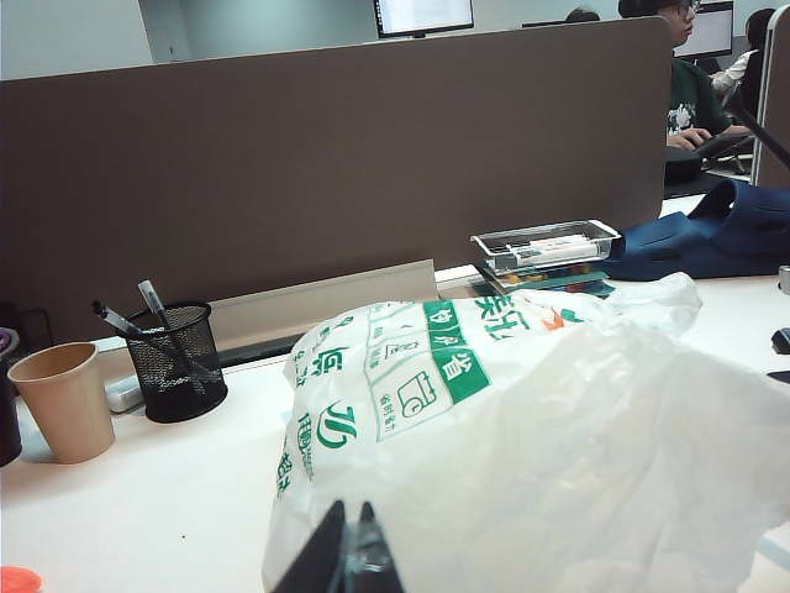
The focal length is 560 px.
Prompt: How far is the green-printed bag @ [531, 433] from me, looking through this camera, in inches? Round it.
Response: 11 in

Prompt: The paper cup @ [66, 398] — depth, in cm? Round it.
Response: 49 cm

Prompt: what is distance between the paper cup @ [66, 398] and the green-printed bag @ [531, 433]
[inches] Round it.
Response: 16 in

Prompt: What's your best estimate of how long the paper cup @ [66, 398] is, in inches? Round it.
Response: 4 in

